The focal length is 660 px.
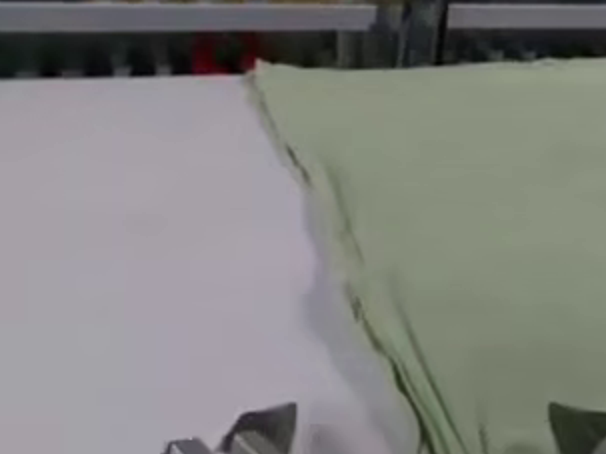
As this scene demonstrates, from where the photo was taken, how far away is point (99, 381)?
0.841ft

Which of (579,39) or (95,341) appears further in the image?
(579,39)

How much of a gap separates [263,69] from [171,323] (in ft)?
0.991

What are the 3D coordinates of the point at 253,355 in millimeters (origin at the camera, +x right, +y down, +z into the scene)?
(-19, 52, 269)

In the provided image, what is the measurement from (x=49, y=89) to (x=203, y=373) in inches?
12.81

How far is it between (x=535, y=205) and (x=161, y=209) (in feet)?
0.685

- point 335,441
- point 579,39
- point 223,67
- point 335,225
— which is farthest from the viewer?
point 579,39

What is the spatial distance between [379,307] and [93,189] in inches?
7.27

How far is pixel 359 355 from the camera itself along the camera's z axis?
26.7 centimetres

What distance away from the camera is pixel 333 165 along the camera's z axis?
1.343 ft

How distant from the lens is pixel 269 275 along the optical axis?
0.315 metres

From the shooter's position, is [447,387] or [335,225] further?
[335,225]

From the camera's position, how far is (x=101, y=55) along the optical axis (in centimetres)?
122.3

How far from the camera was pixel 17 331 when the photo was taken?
11.06 inches

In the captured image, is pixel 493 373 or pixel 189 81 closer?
pixel 493 373

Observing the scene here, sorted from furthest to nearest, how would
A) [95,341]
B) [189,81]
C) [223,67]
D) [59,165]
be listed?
[223,67] → [189,81] → [59,165] → [95,341]

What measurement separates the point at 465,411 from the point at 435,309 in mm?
62

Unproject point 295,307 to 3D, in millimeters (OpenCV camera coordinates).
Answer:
(-3, 36, 295)

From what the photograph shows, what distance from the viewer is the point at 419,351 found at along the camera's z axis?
265 mm

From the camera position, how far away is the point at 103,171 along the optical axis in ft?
1.320

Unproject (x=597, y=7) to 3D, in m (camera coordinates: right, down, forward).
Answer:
(0.517, -0.386, 1.119)

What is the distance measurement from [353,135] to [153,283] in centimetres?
19.2

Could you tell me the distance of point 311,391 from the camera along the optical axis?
0.251m
